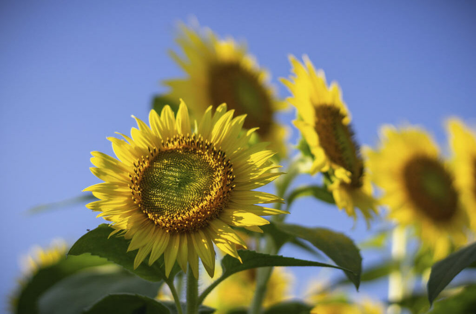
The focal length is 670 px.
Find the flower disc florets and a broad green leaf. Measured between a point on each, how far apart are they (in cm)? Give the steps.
Flower disc florets: at (182, 183), depth ≈ 63.5 cm
Broad green leaf: at (259, 262), depth ≈ 62.0 cm
Offset in the image plane ≈ 10.3 cm
Depth offset = 63.5 - 62.0 = 1.5 cm
Distance = √(offset in the image plane² + depth offset²) = √(10.3² + 1.5²) = 10.4 cm
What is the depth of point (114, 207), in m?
0.603
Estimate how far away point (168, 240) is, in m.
0.604
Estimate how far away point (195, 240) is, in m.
0.603
